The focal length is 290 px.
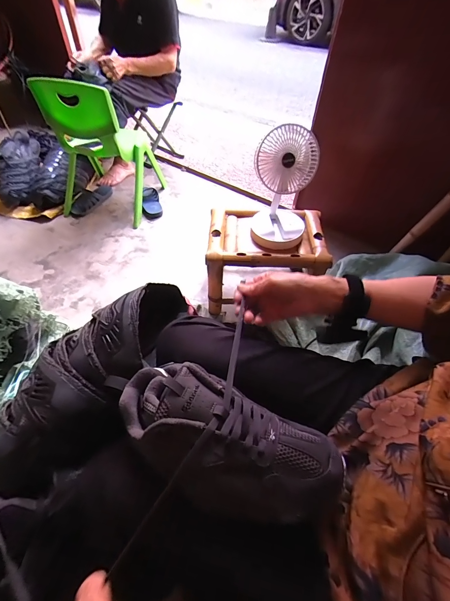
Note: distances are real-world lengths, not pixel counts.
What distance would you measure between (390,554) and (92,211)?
1529 mm

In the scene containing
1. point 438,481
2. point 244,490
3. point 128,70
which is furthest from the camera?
point 128,70

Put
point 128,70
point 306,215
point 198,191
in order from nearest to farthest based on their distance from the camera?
point 306,215, point 128,70, point 198,191

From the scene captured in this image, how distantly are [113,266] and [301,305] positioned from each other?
0.946 metres

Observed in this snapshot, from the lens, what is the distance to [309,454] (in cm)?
29.3

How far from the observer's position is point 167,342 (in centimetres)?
42.2

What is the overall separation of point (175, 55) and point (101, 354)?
152.2cm

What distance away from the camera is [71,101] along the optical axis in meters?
1.025

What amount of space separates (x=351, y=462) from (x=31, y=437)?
38.4 centimetres

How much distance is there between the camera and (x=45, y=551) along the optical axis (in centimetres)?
37.1

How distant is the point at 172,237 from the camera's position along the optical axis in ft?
4.363

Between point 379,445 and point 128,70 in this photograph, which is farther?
point 128,70

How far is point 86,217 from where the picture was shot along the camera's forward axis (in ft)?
4.535

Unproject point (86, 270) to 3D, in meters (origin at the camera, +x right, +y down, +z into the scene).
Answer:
(-0.549, -0.117, 1.156)

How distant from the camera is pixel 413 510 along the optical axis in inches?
9.70

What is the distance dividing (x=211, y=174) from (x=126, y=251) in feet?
2.585

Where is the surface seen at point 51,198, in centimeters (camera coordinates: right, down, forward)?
(-79.7, -46.9, 133.9)

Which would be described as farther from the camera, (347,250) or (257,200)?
(347,250)

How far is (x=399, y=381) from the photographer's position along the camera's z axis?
37.6cm

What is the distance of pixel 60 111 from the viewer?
3.501ft

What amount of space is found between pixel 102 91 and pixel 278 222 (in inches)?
28.92

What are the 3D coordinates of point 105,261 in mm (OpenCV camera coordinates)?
(-487, -161, 1196)
